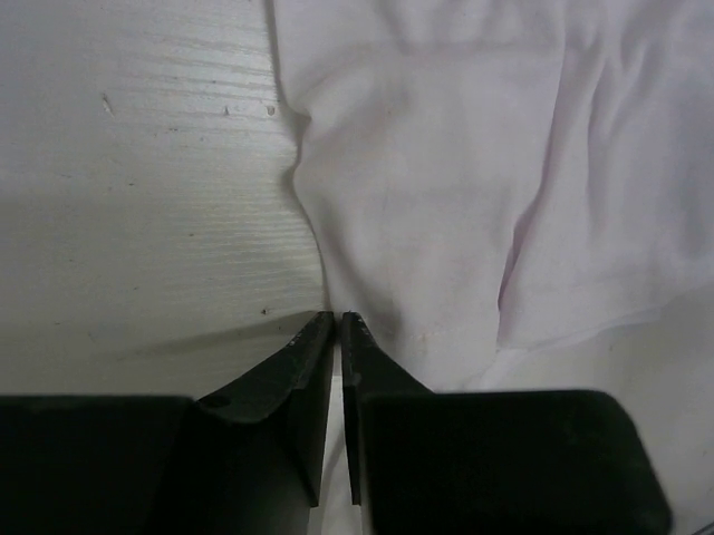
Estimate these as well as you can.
What distance separates the spot at pixel column 461, row 125 from the spot at pixel column 116, row 18?
1) 11 centimeters
2) 21 centimeters
Answer: 1) 11 centimeters
What distance separates the spot at pixel column 301, row 259 from the spot at pixel column 511, row 331?
1) 2 centimeters
2) 5 centimeters
3) 10 centimeters
Answer: 3) 10 centimeters
What distance separates the spot at pixel column 32, row 308 from the spot at pixel column 240, row 45?
1) 9 centimeters
2) 5 centimeters
Answer: 1) 9 centimeters
depth check: the spot at pixel column 368, row 55 vs the spot at pixel column 116, row 18, which is farther
1) the spot at pixel column 368, row 55
2) the spot at pixel column 116, row 18
Answer: 1) the spot at pixel column 368, row 55
Tell me the distance between the camera and the spot at pixel column 32, row 308.
1) 7 centimeters
2) 3 centimeters
3) 4 centimeters
4) 11 centimeters
Answer: 4) 11 centimeters
Give me the depth of the spot at pixel column 461, row 125.
1) 133 centimeters
2) 15 centimeters
3) 64 centimeters
4) 31 centimeters
Answer: 2) 15 centimeters
